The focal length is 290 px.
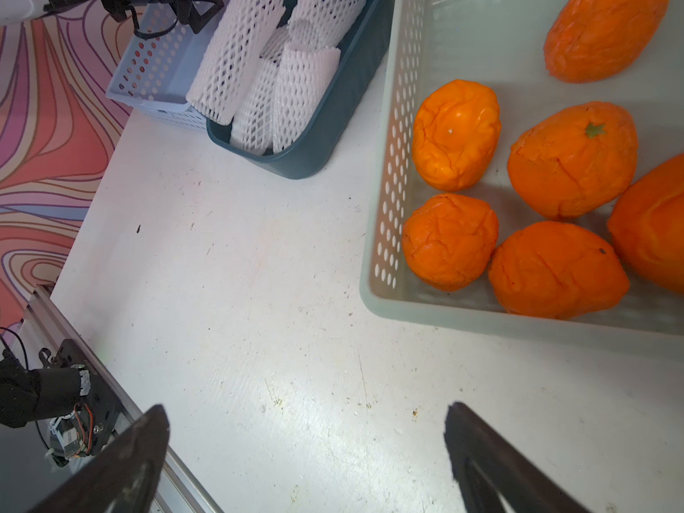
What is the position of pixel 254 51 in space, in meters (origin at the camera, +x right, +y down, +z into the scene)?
(-0.097, -0.209, 0.306)

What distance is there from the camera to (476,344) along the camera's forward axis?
238 millimetres

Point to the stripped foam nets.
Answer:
[260, 80]

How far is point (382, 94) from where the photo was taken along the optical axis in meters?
0.329

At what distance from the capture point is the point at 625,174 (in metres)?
0.190

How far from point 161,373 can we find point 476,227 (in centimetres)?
38.9

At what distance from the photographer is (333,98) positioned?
284 millimetres

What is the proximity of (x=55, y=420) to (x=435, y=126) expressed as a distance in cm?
64.0

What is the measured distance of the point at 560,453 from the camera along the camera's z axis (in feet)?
0.679

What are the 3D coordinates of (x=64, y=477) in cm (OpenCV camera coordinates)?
(-39.5, 29.5, 36.4)

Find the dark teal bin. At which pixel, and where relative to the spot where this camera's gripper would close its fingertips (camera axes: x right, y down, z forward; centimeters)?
[313,150], offset (-2.0, -15.3, 20.2)

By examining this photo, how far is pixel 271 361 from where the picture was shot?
29.7 cm

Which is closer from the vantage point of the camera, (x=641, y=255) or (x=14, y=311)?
(x=641, y=255)

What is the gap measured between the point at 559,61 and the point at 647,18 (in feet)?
0.139

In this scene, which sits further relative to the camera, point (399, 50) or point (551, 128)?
point (399, 50)

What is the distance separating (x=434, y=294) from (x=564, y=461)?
0.126 m

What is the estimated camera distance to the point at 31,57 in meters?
0.452

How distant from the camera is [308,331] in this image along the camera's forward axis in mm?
291

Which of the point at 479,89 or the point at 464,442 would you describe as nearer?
the point at 464,442

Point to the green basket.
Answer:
(384,178)
